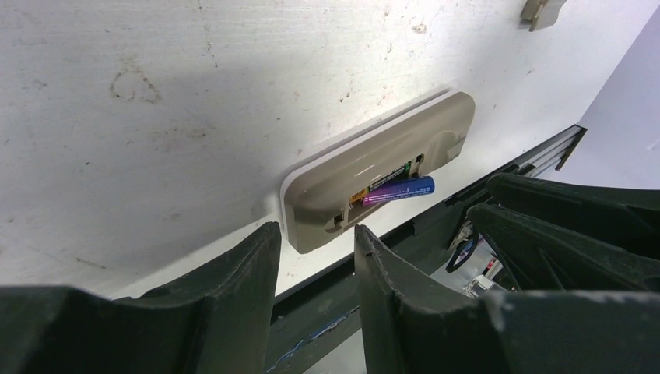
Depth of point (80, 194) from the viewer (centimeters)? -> 9.7cm
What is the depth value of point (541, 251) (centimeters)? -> 16.5cm
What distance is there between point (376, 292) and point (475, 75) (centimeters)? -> 18.8cm
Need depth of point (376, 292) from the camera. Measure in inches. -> 3.1in
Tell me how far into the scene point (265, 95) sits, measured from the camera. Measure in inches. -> 4.7in
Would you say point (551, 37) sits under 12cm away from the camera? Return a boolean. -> False
